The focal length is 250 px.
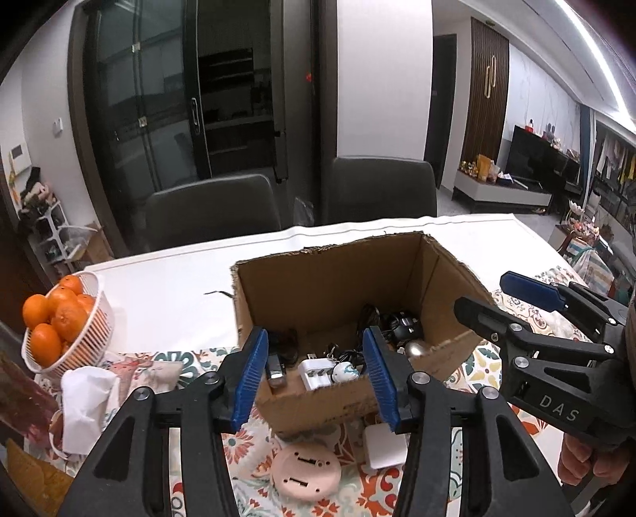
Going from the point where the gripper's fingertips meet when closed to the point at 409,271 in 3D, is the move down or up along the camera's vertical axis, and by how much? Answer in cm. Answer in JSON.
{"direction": "up", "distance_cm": 3.4}

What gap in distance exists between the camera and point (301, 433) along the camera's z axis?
0.23m

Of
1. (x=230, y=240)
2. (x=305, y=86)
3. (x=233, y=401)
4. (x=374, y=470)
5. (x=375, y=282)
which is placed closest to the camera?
(x=233, y=401)

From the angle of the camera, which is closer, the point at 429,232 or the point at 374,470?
the point at 374,470

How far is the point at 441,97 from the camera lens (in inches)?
83.27

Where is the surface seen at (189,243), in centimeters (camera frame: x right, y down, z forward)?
(-32.6, -7.0, 57.2)

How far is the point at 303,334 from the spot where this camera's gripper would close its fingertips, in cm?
20.7

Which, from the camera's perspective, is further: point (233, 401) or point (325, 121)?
point (325, 121)

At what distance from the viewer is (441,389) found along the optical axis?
0.07 metres

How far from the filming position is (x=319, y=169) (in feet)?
4.75

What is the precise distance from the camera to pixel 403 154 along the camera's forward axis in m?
1.30

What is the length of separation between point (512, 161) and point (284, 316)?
11.223 ft

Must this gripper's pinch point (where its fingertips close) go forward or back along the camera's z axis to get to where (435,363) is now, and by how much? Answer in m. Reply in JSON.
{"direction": "forward", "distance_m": 0.049}

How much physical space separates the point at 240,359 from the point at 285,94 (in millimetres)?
1495

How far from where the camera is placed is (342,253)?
0.861 feet

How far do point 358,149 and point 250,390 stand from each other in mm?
1384

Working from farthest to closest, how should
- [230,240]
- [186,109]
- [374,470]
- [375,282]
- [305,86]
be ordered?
[305,86] > [186,109] > [230,240] > [375,282] > [374,470]

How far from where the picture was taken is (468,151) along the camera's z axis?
207.0 cm

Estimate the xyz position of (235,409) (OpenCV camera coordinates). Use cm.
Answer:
(-2.6, 4.6, 6.8)

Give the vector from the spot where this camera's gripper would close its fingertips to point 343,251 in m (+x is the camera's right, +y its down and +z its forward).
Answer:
(0.030, -0.056, 0.130)

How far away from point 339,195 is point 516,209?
2863 mm

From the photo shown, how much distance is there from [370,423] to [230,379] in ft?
0.77

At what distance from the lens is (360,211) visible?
735mm

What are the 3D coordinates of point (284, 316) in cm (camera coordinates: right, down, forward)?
(-3.8, 5.7, 29.9)

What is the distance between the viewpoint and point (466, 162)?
2.11 metres

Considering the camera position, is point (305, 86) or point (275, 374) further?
point (305, 86)

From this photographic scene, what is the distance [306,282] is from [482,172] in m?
2.63
